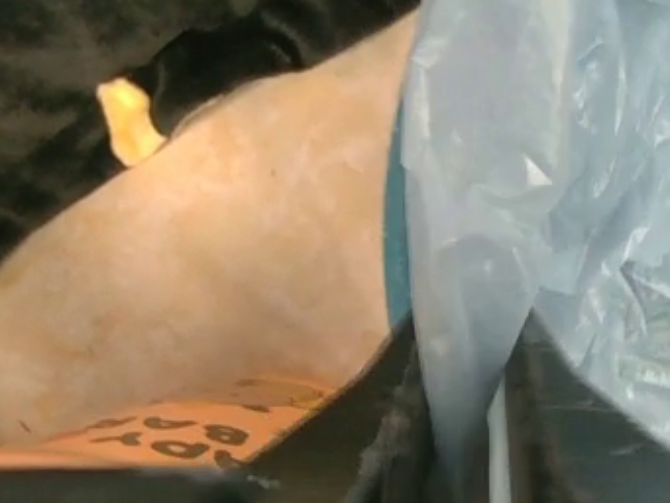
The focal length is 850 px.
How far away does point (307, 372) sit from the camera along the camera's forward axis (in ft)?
1.508

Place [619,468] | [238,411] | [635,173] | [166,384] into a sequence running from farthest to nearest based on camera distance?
[166,384], [238,411], [635,173], [619,468]

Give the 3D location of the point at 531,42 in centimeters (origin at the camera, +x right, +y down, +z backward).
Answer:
(2.9, -3.1, -12.1)

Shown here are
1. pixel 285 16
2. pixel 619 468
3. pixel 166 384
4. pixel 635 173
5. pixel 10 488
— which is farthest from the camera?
pixel 166 384

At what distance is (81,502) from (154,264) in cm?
45.0

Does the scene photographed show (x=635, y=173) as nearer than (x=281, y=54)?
Yes

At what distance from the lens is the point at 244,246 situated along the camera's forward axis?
0.466m

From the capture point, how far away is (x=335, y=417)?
0.097 meters

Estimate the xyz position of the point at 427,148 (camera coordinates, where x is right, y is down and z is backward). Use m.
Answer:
(0.013, -0.015, -0.121)

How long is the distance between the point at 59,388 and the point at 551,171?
0.417 metres

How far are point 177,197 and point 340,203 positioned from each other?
0.292 feet

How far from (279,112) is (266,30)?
4.4 cm

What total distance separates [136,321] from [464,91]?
0.384 metres

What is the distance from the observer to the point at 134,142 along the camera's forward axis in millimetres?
462

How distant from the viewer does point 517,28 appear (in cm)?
12.1

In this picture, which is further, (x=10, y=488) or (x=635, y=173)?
(x=635, y=173)

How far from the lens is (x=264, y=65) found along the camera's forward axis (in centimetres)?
44.4

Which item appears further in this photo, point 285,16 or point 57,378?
point 57,378

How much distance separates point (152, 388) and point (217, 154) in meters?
0.130

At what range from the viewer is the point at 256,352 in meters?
0.466

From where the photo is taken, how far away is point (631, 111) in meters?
0.160

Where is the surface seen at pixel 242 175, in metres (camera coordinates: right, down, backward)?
(-0.047, -0.041, -0.466)

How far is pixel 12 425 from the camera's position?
0.497 m
